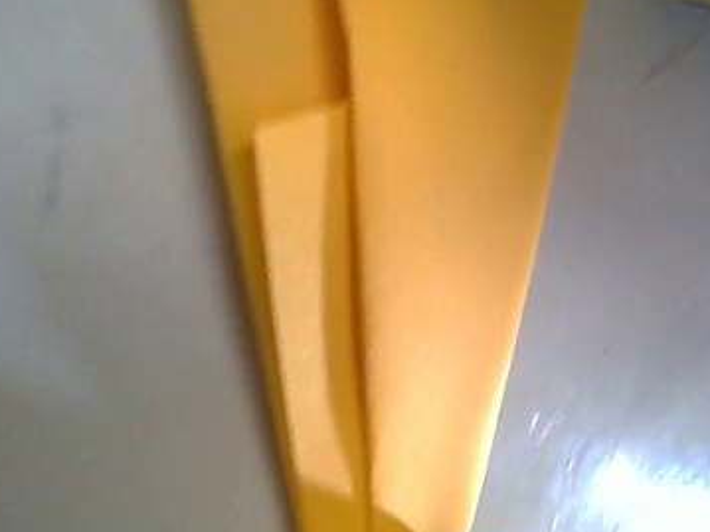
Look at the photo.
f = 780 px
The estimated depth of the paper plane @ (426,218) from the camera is 7.9 cm.
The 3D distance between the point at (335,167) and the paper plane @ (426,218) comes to 1.3 cm.
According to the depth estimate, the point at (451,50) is 7.6 cm from the camera.
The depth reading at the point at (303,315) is 7.2 cm.
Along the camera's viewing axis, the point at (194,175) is 6.5 cm out.
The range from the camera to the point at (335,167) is 7.1 cm.
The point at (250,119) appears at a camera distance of 6.6 cm.
